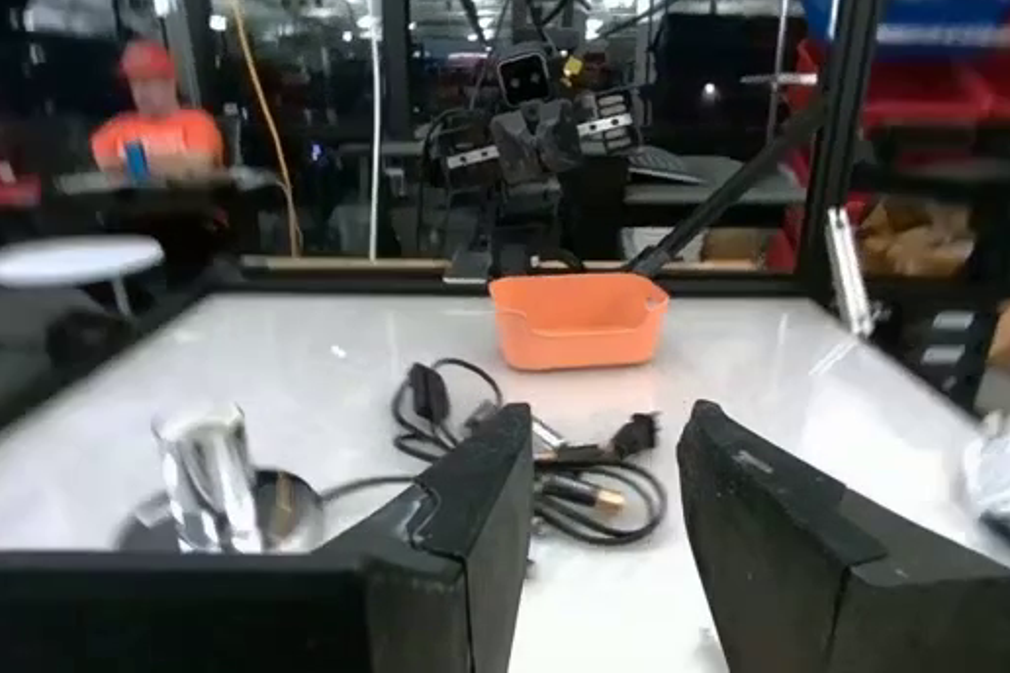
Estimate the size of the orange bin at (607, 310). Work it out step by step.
True size ≈ 14.6 cm
Opposite edges: (497, 324), (661, 317)
Size in pixels = √((661 − 497)² + (324 − 317)²) = 164 px
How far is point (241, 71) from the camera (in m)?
3.068
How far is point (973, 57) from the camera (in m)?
2.061
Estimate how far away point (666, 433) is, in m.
0.455
